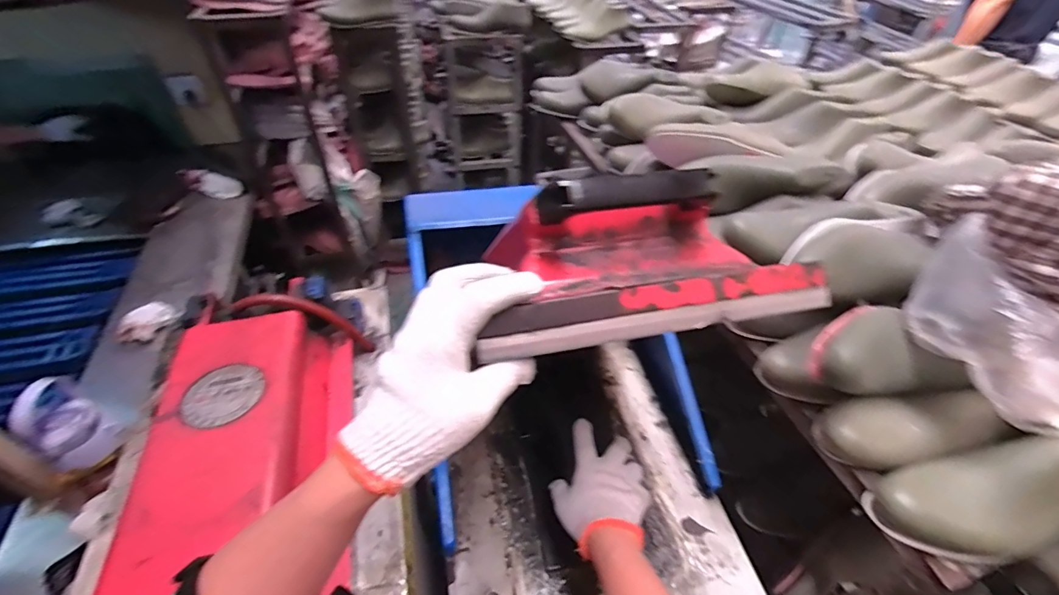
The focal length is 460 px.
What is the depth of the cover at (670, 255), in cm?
37.5
